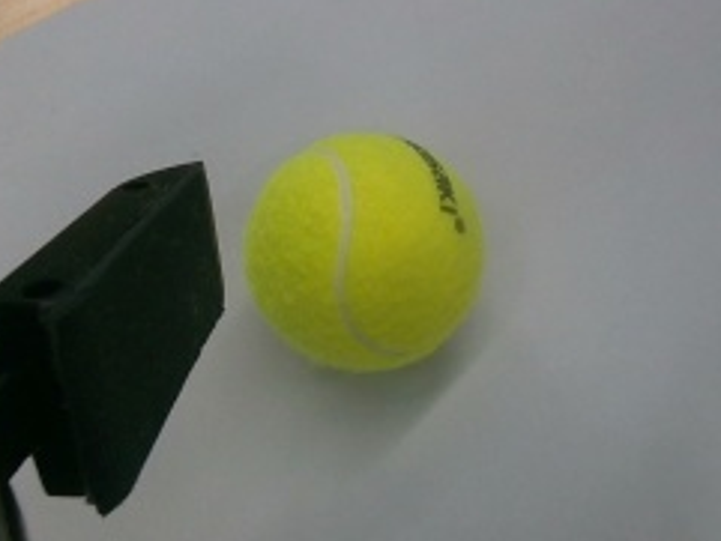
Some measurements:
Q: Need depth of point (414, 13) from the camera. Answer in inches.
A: The distance between the lens and point (414, 13) is 10.5 in.
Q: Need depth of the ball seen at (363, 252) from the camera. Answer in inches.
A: The distance between the lens and the ball seen at (363, 252) is 6.2 in.
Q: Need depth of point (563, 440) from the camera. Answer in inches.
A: The distance between the lens and point (563, 440) is 7.6 in.
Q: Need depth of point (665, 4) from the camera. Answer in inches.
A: The distance between the lens and point (665, 4) is 10.8 in.
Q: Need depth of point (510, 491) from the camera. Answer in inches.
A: The distance between the lens and point (510, 491) is 7.4 in.
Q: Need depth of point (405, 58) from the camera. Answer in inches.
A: The distance between the lens and point (405, 58) is 10.1 in.
